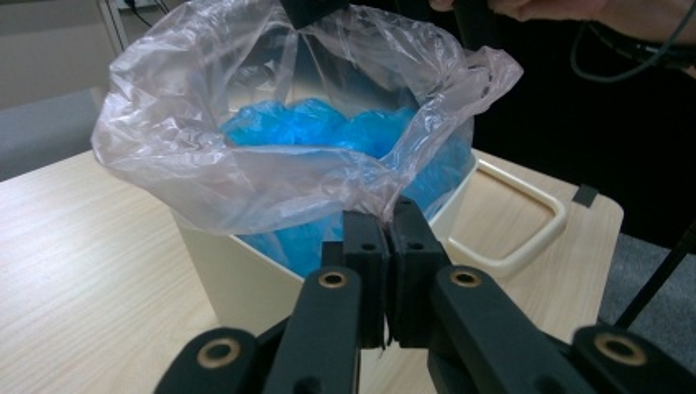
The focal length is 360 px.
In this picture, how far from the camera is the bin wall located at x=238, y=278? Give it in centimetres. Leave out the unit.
19.3
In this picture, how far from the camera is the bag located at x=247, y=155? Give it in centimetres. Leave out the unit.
11.1
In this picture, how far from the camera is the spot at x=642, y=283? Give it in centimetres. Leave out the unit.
121.0
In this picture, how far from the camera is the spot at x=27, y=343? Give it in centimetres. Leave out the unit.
26.8
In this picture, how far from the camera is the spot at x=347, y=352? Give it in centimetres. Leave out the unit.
5.3
